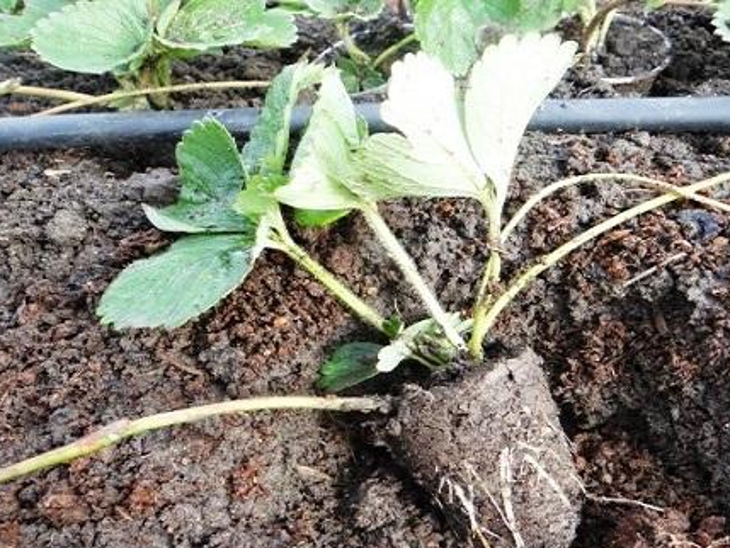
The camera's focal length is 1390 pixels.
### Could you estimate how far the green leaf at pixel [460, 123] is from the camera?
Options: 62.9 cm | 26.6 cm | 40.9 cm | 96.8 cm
40.9 cm

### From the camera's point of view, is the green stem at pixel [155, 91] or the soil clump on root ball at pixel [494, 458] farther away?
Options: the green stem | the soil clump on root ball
the green stem

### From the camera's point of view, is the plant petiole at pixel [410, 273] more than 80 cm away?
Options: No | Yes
No

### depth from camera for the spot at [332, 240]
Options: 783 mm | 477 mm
477 mm

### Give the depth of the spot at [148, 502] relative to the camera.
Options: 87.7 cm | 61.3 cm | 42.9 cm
42.9 cm

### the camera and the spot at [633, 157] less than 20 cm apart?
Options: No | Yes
No

